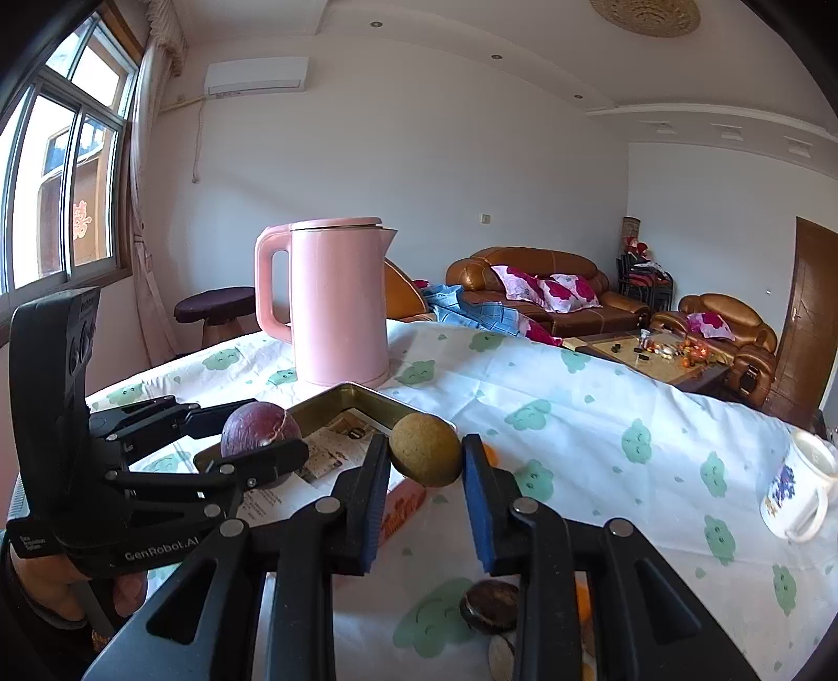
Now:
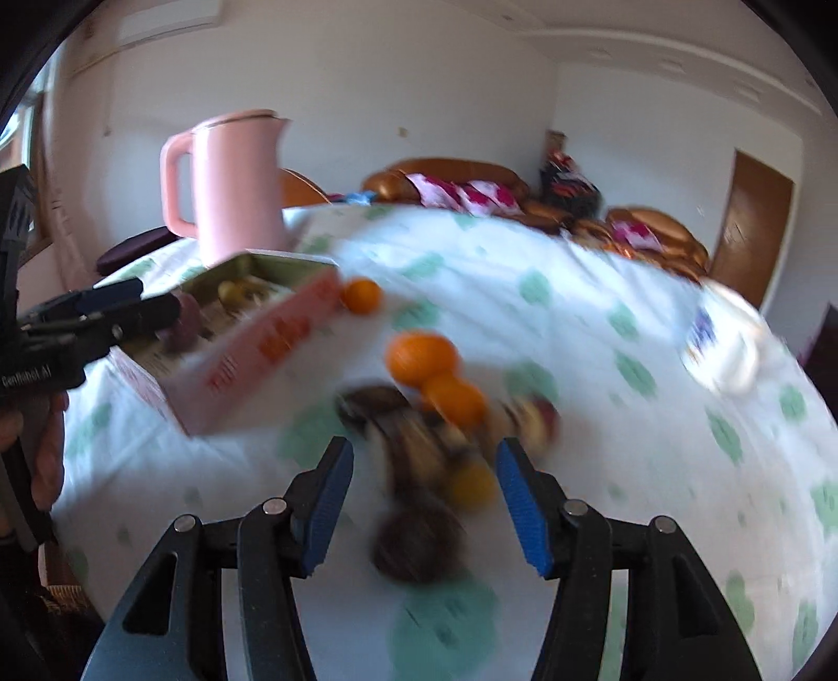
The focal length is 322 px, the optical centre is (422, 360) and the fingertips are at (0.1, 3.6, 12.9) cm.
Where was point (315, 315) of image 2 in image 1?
[432, 487]
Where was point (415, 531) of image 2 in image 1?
out of view
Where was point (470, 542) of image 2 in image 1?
out of view
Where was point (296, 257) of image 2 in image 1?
[407, 404]
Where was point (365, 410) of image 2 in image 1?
[493, 622]
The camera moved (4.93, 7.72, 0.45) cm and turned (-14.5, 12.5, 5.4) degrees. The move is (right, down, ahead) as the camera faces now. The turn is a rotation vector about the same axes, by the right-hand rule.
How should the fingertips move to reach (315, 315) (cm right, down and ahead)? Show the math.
Same point in image 1: (432, 487)
Lens distortion: too large to triangulate
Estimated depth ≈ 26.7 cm
Right of the camera ≈ -9.3 cm
Down from the camera ≈ -3.9 cm
From the fingertips = (right, down, depth) - fingertips = (-9.3, -3.9, 26.7) - (0.1, 3.6, 12.9) = (-9.4, -7.5, 13.8) cm
If I closed now, would that point be between the fingertips? no
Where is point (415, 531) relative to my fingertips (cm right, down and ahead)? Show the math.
Same point in image 1: out of view, so can't triangulate
Estimated depth ≈ 12.0 cm
Right of the camera ≈ -0.3 cm
Down from the camera ≈ 7.1 cm
From the fingertips = (right, down, depth) - fingertips = (-0.3, 7.1, 12.0) - (0.1, 3.6, 12.9) = (-0.4, 3.5, -0.9) cm
If I closed now, would that point be between the fingertips? no
